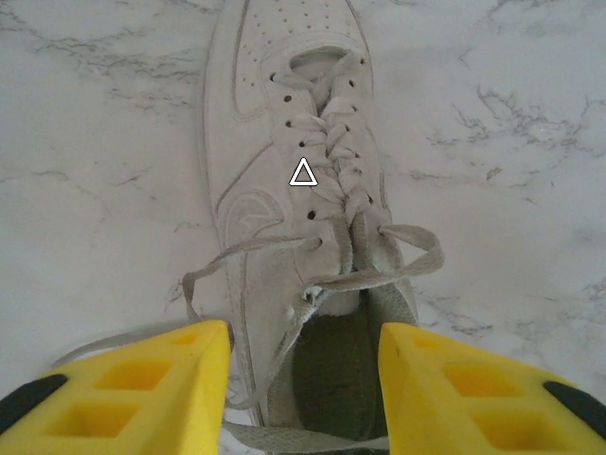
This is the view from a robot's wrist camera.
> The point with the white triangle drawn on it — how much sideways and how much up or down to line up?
0.1 inches to the left / 0.7 inches up
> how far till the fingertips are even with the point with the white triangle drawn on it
around 3.0 inches
